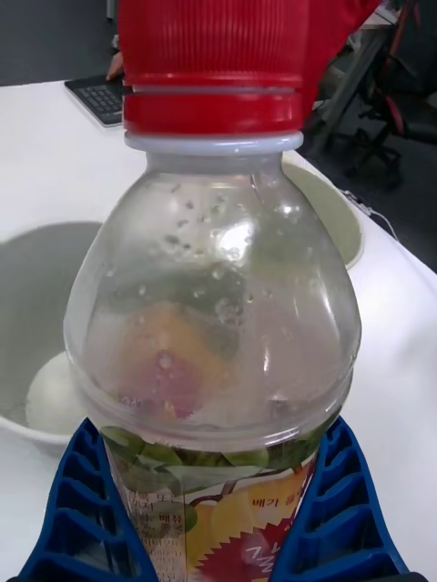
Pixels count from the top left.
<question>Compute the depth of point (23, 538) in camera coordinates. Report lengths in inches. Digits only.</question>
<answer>14.7</answer>
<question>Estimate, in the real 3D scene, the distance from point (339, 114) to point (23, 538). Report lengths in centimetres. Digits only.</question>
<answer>327.5</answer>
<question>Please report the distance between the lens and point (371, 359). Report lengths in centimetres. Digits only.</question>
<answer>64.1</answer>
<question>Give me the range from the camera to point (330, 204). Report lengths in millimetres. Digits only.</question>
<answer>511</answer>
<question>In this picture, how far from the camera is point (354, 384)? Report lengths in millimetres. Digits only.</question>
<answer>601</answer>
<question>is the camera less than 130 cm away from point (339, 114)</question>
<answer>No</answer>
